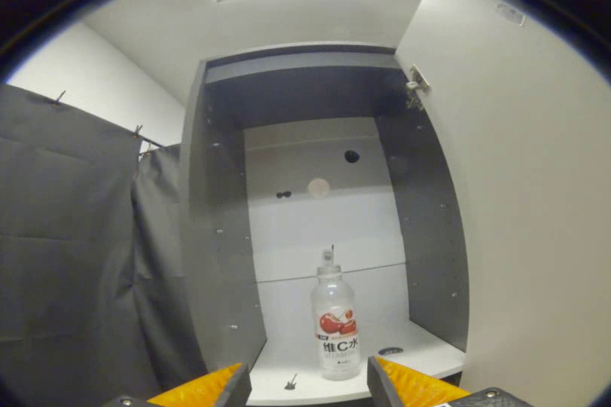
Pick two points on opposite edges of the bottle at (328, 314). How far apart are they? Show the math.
Physical size ≈ 5.9 cm
Edge pixels: (313, 316), (353, 312)
Size in pixels = sqrt((353 - 313)^2 + (316 - 312)^2) = 40 px
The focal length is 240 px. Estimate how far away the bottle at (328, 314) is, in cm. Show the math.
Distance from the camera = focal length * physical size / size in pixels = 240 * 5.9 / 40 = 35.4 cm
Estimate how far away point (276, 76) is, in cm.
34.9
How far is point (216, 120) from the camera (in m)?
0.39
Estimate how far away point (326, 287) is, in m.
0.34
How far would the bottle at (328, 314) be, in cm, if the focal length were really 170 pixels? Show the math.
Distance from the camera = focal length * physical size / size in pixels = 170 * 5.9 / 40 = 25.1 cm
